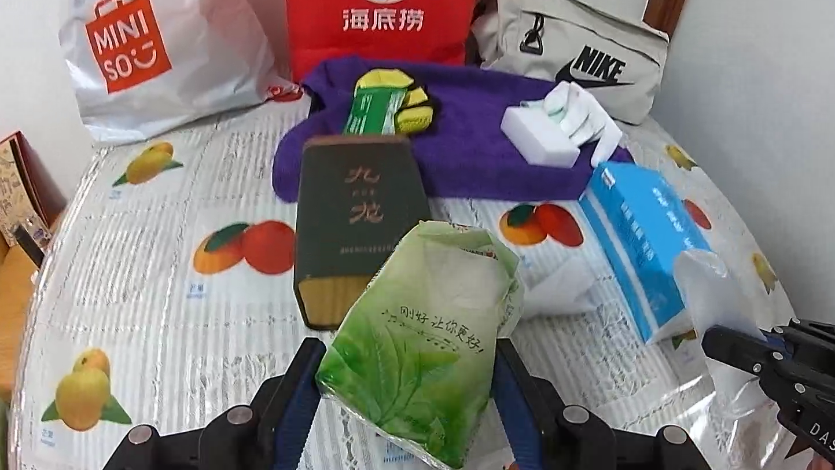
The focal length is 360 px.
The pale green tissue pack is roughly 0.05 meters across.
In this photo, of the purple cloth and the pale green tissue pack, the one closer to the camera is the pale green tissue pack.
